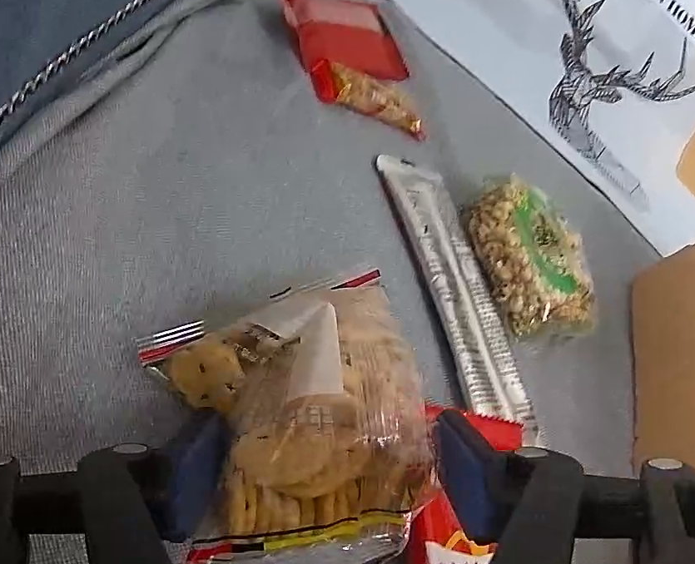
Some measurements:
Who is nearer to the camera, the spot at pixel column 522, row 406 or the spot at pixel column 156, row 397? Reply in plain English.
The nearer one is the spot at pixel column 156, row 397.
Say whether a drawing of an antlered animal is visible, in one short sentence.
Yes, there is a drawing of a deer with antlers at the upper right.
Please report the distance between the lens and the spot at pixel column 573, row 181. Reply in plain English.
Around 418 millimeters.
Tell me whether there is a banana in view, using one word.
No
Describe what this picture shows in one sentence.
A gripper is positioned around a clear packet of round biscuits on a grey fabric surface, with several other packaged snacks lying nearby.
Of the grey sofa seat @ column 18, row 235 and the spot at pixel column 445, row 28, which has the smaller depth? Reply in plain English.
I'd say the grey sofa seat @ column 18, row 235.
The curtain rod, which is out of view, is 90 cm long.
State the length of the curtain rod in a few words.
90 cm
